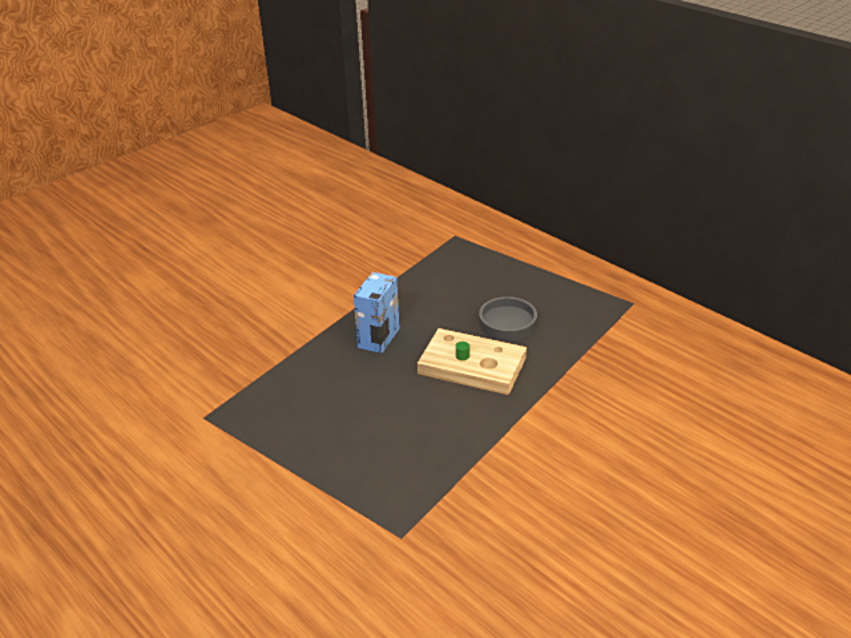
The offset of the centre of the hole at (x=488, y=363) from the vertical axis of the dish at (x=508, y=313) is 9 centimetres.
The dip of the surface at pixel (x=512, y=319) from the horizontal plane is 0°.
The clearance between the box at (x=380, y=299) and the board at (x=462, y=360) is 5 centimetres.
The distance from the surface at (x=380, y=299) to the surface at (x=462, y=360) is 10 centimetres.
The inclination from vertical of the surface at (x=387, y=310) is 0°.
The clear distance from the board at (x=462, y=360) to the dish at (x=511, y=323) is 2 centimetres.
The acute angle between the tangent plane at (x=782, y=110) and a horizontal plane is 90°.
